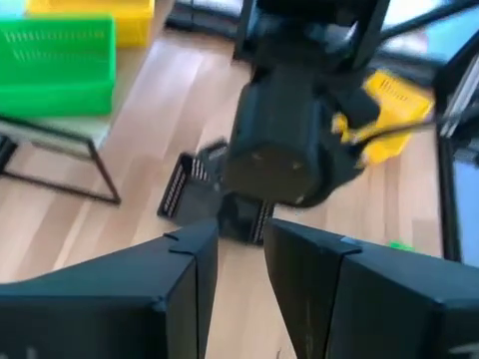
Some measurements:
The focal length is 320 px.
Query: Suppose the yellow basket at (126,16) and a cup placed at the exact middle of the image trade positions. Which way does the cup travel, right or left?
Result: left
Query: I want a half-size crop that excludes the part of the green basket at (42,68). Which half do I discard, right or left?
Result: left
